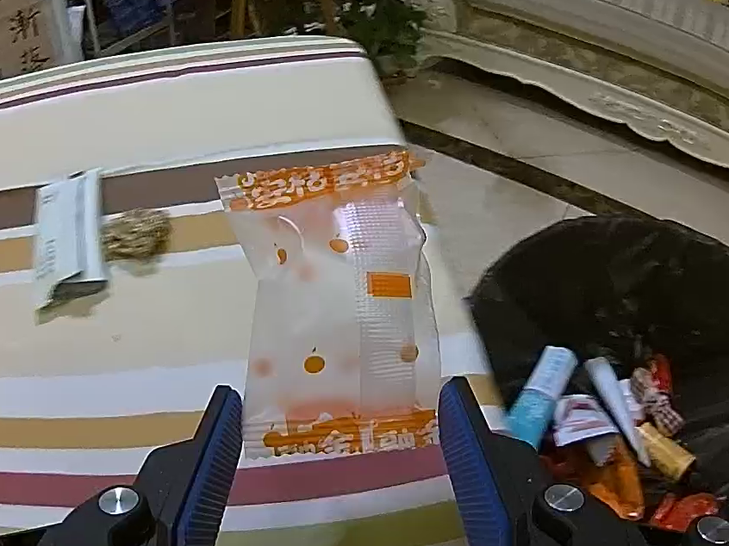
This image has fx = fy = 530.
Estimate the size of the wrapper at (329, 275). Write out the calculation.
Actual size ≈ 6.9 cm
Edges: (318, 165), (347, 456)
Apparent size = √((347 − 318)² + (456 − 165)²) = 292 px
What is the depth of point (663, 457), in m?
0.28
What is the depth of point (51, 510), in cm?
13.3
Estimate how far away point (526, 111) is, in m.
1.51
